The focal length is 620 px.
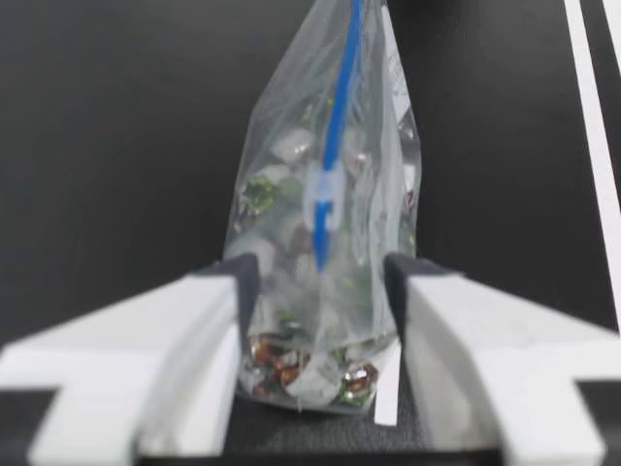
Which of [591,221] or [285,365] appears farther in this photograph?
[591,221]

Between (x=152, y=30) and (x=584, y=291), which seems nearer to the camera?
(x=584, y=291)

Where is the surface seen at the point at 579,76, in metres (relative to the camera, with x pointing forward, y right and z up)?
(0.382, 0.154, 0.095)

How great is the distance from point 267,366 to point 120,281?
0.086 meters

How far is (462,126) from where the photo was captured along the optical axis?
1.153ft

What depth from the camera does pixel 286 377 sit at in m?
0.247

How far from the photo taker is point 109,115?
34.3 centimetres

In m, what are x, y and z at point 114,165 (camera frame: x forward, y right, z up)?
(0.323, -0.112, 0.033)

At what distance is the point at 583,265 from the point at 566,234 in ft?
0.061

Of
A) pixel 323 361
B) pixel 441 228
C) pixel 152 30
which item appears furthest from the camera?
pixel 152 30

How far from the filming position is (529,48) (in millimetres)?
395

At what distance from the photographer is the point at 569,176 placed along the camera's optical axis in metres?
0.335

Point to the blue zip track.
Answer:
[340,108]

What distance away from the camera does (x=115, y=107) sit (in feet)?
1.137

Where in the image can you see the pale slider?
(322, 201)

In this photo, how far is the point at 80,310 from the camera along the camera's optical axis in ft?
0.901

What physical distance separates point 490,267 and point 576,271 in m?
0.043

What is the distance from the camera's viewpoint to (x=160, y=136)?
33.6 centimetres

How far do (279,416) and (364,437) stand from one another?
1.40 inches
